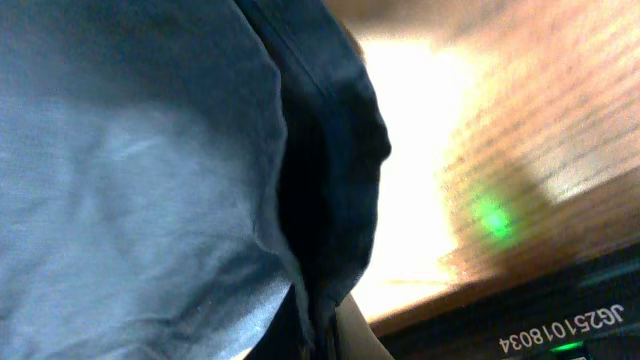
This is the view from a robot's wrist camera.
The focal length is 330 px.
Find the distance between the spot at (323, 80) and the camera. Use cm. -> 8.6 cm
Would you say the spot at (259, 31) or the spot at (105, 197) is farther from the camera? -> the spot at (105, 197)
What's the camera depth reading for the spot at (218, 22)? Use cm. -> 7.6 cm
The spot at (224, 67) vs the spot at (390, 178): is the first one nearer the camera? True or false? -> true
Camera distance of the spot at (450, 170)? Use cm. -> 10.6 cm
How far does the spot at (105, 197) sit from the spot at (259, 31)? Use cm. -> 7.9 cm
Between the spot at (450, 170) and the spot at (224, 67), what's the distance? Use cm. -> 7.6 cm
